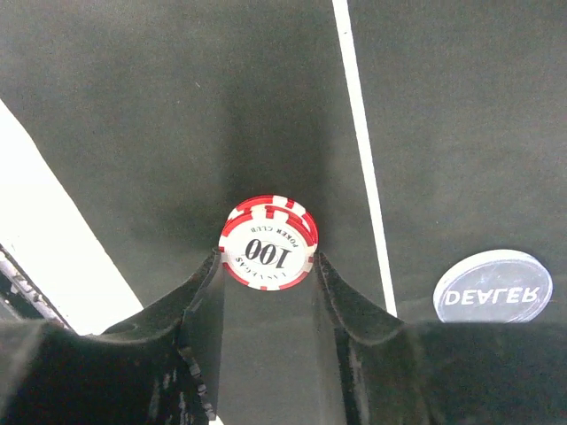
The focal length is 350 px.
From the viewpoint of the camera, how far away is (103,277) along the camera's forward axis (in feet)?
0.554

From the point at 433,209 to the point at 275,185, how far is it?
0.213ft

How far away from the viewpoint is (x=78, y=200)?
0.146 metres

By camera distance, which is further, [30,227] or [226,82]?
[30,227]

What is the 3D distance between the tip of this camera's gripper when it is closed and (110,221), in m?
0.073

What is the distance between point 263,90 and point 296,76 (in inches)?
0.48

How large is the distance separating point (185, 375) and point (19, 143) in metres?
0.116

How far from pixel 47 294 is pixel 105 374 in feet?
0.531

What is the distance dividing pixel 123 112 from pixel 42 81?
0.094ft

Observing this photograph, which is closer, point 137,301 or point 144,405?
point 144,405

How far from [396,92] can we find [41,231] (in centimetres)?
16.1

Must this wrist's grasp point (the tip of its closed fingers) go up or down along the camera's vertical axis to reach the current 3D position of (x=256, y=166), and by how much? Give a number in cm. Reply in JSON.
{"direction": "up", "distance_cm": 3.8}

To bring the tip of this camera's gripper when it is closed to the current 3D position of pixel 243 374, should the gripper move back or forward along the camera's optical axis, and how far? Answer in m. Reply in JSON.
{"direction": "forward", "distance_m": 0.056}

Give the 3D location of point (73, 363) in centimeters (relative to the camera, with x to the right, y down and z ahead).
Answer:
(-2.8, 1.9, 4.5)

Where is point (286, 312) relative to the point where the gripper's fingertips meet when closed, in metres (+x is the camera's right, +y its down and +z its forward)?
(0.006, 0.030, 0.026)

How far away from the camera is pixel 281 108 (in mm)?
122

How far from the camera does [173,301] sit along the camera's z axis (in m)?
0.093

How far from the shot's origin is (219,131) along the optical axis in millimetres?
127

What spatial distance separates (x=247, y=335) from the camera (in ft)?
0.609

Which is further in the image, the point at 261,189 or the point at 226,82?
the point at 261,189

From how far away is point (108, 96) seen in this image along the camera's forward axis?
4.82 inches

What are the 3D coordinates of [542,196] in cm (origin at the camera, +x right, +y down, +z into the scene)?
(10.1, -0.7, 13.5)

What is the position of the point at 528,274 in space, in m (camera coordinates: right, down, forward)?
(0.108, 0.027, 0.153)

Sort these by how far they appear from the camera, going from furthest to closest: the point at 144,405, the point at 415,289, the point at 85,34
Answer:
the point at 415,289 → the point at 85,34 → the point at 144,405

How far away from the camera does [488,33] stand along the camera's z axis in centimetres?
10.7

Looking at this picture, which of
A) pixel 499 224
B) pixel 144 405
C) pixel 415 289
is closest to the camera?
pixel 144 405

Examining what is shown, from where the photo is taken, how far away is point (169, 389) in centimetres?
7.1
